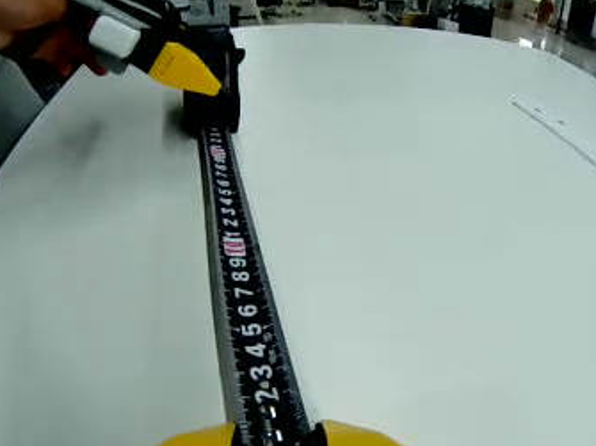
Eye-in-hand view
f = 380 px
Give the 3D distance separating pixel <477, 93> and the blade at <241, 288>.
About 0.414 m.
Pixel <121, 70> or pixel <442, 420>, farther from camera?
Probably pixel <121, 70>.
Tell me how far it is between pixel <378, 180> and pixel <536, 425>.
Around 0.183 m, point to point.
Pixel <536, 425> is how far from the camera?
Estimated at 0.122 m.
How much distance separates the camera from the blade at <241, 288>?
Looks like 0.165 m.
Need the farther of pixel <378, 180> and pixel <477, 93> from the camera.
My answer is pixel <477, 93>.
